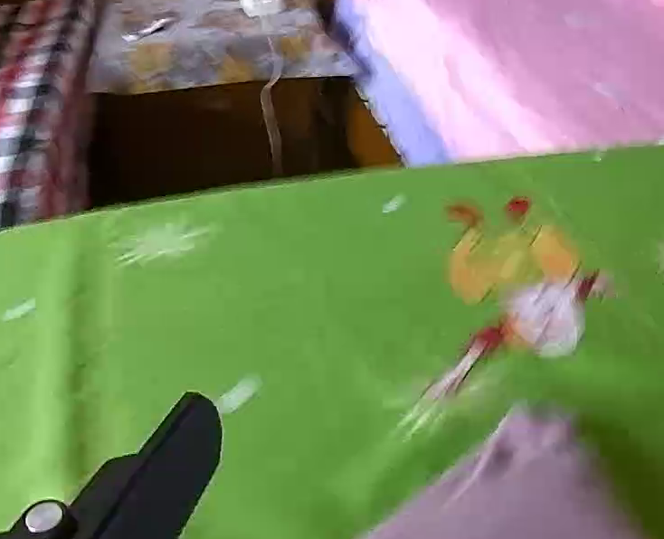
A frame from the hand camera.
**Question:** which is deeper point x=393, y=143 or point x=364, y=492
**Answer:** That's point x=393, y=143.

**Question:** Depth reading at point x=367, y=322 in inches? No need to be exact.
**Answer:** Point x=367, y=322 sits about 13 inches away.

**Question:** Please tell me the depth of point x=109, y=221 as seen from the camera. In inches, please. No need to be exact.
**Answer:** Looks like 14 inches.

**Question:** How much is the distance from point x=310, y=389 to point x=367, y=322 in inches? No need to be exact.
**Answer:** ~2 inches

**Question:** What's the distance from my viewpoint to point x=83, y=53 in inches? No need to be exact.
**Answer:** The camera is 38 inches from point x=83, y=53.

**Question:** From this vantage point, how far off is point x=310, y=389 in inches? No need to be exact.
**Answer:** Its depth is about 11 inches.

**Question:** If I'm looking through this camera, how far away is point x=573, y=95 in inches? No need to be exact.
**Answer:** Estimated at 30 inches.

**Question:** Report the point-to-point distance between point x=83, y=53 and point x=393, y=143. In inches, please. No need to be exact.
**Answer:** Looks like 25 inches.

